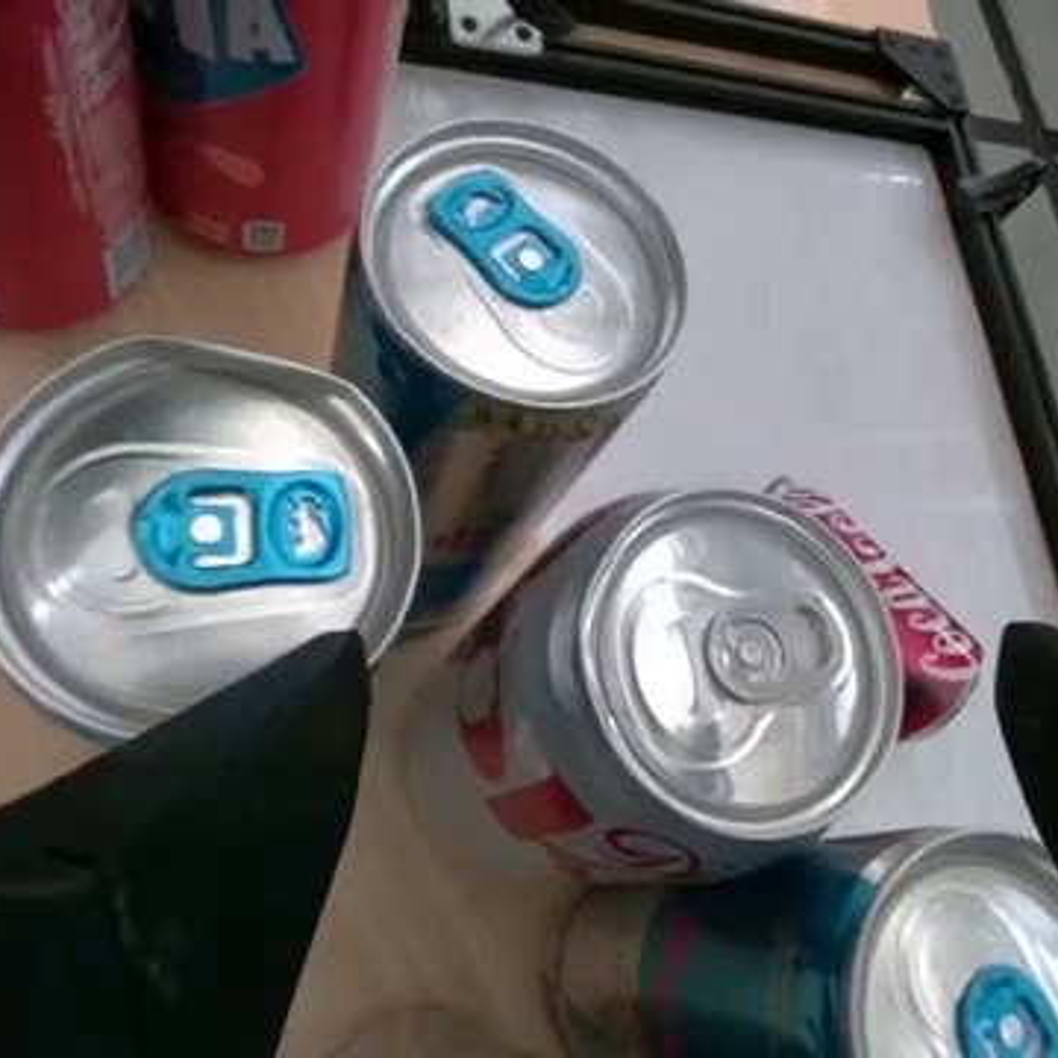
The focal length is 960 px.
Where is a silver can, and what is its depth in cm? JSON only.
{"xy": [656, 724], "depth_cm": 13.7}
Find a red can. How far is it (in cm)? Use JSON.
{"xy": [16, 180], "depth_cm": 19.5}
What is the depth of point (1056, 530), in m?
0.537
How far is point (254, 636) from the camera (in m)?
0.112
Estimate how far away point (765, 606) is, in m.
0.149
